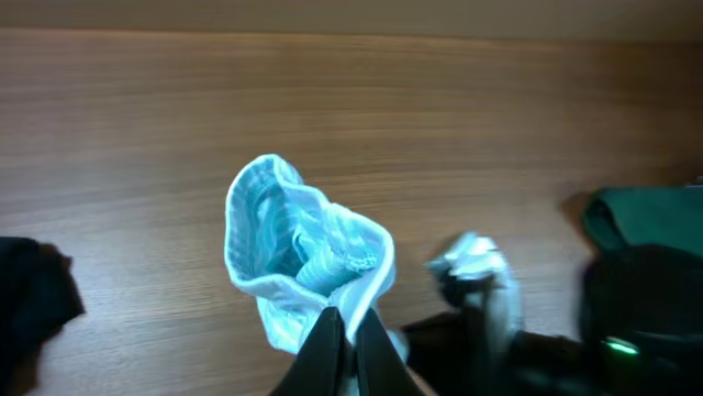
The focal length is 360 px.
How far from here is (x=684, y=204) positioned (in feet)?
1.497

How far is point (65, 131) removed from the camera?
0.422 metres

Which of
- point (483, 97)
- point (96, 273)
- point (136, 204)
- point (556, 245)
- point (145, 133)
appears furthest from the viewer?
point (483, 97)

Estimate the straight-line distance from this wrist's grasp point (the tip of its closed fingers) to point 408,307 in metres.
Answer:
0.340

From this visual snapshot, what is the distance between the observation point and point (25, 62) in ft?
1.459

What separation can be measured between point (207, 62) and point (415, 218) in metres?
0.351

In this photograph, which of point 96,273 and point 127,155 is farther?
point 127,155

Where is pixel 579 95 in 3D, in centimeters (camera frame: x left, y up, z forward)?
(-36.9, 16.8, 57.3)

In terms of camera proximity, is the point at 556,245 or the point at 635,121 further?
the point at 635,121

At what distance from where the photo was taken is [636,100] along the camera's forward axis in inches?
23.19

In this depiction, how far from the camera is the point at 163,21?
0.476 metres

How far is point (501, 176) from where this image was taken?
0.497 meters

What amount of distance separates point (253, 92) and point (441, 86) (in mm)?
273

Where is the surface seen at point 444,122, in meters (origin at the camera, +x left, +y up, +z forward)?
(-0.132, 0.109, 0.512)

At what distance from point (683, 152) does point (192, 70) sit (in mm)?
759

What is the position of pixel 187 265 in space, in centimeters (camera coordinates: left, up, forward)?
(18.3, -7.4, 39.3)

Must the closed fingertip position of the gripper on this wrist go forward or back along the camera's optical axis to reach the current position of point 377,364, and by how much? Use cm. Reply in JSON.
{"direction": "back", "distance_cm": 3.1}

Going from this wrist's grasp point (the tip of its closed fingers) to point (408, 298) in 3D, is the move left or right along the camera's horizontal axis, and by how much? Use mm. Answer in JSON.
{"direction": "right", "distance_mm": 67}

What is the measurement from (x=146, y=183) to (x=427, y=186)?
347 millimetres

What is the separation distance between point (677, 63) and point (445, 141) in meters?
0.501

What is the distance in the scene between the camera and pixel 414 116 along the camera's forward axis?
1.664ft

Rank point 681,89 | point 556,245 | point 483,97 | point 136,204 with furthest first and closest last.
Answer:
point 681,89, point 483,97, point 556,245, point 136,204

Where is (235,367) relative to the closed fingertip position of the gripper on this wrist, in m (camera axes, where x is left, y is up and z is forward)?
(0.120, -0.141, 0.272)

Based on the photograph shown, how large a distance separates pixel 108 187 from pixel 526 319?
52.1 cm

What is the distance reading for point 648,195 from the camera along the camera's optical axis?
18.12 inches

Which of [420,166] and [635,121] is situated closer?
[420,166]

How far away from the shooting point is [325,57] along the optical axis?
518 mm
